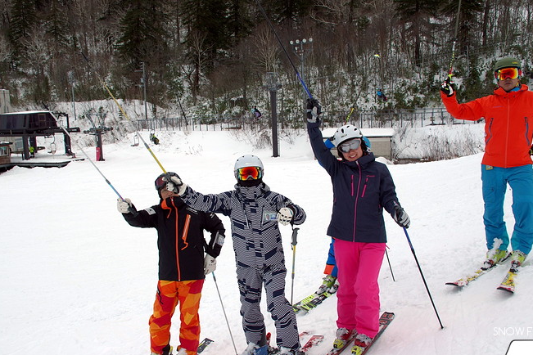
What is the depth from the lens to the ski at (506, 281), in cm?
372.4
